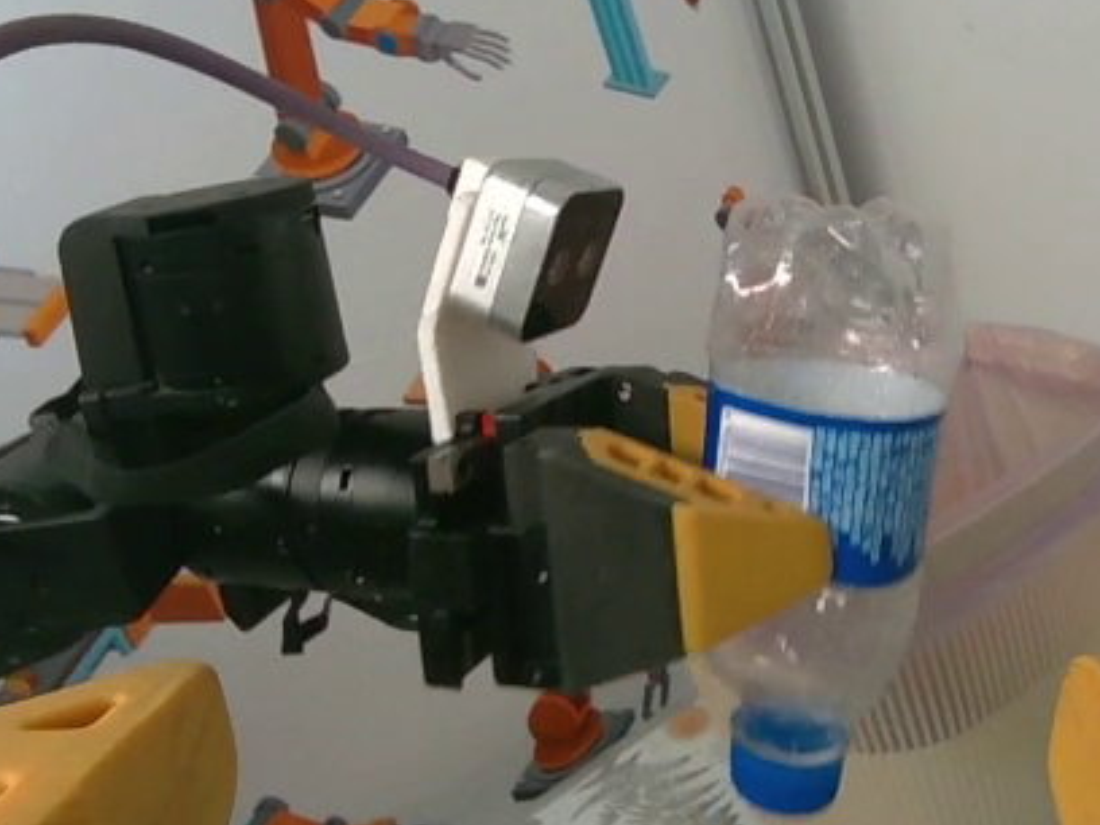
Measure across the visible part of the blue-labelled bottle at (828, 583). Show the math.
Actual span ≈ 15.4 cm
Edges: (822, 806), (839, 207)
Span in the image = √((839 − 822)² + (806 − 207)²) = 599 px
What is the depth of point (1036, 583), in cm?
46.7
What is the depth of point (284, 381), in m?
0.29
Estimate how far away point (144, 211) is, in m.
0.28
